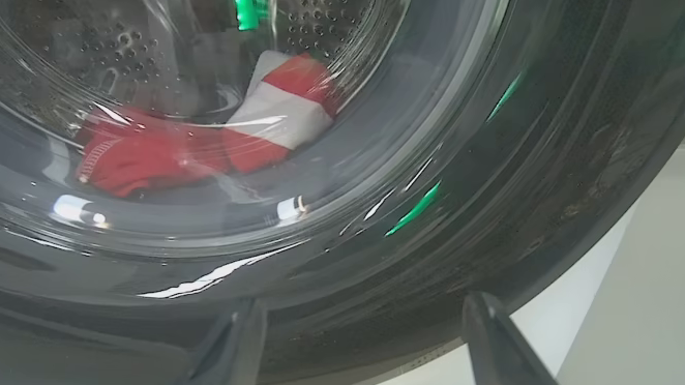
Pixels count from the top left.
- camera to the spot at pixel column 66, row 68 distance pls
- about 321 millimeters
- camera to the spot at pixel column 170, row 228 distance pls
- about 302 millimeters
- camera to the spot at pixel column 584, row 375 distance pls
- about 632 millimeters
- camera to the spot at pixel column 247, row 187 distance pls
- about 332 millimeters
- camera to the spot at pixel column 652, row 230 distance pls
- about 979 millimeters
